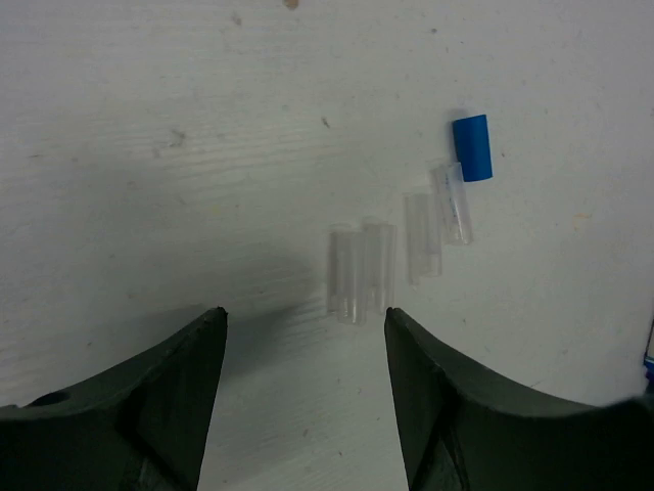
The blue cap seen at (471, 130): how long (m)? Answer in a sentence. The actual length of the blue cap seen at (471, 130) is close to 0.030 metres.
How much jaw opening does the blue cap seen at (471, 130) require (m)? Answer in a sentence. The width across the blue cap seen at (471, 130) works out to 0.015 metres.
